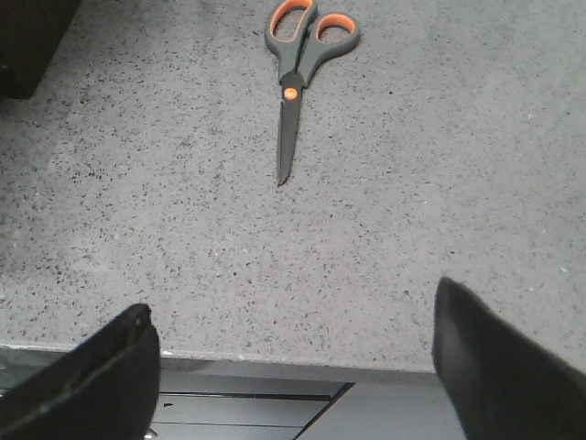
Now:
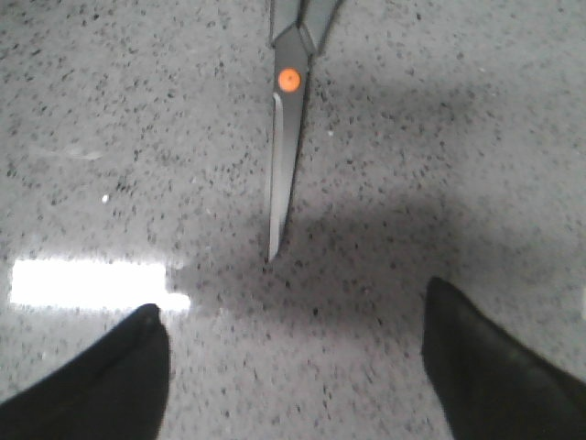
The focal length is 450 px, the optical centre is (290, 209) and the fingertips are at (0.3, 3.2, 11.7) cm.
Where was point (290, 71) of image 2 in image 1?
[291, 88]
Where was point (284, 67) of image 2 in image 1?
[287, 87]
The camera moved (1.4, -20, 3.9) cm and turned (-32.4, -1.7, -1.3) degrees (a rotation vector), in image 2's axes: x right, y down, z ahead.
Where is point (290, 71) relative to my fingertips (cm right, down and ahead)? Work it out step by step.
Same point in image 1: (291, 88)
Lens distortion: small
With the camera's turn undone = (291, 88) rotated by (32.4, 1.7, 1.3) degrees = (316, -281)
Shift in y = -281 - 71 = -352 px
Pixels from centre = -281 - 209 = -490 px
Depth = (focal length * move down - pixels from centre * move ahead) / shift = (450 * (-20) - (-490) * 3.9) / (-352) = (-9000 - (-1911)) / (-352) = -7089 / (-352) = 20.1 cm
Right of the camera = (x - centre x) * depth / focal length = (290 - 290) * 20.1 / 450 = 0.0 cm
Down from the camera = (y - centre y) * depth / focal length = (71 - 209) * 20.1 / 450 = -6.2 cm
Offset = (right, down, depth) - fingertips = (0.0, -6.2, 20.1) - (0.3, 3.2, 11.7) = (-0.3, -9.4, 8.4) cm
Would closing now pinch that exact spot? no
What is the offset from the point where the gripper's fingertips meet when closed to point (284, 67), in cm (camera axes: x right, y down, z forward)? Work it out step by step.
Same point in image 1: (287, 87)
Lens distortion: small
With the camera's turn undone = (287, 87) rotated by (32.4, 1.7, 1.3) degrees = (310, -283)
Shift in y = -283 - 67 = -350 px
Pixels from centre = -283 - 209 = -492 px
Depth = (focal length * move down - pixels from centre * move ahead) / shift = (450 * (-20) - (-492) * 3.9) / (-350) = (-9000 - (-1918.8)) / (-350) = -7081.2 / (-350) = 20.2 cm
Right of the camera = (x - centre x) * depth / focal length = (284 - 290) * 20.2 / 450 = -0.3 cm
Down from the camera = (y - centre y) * depth / focal length = (67 - 209) * 20.2 / 450 = -6.4 cm
Offset = (right, down, depth) - fingertips = (-0.3, -6.4, 20.2) - (0.3, 3.2, 11.7) = (-0.6, -9.6, 8.5) cm
Would closing now pinch that exact spot? no
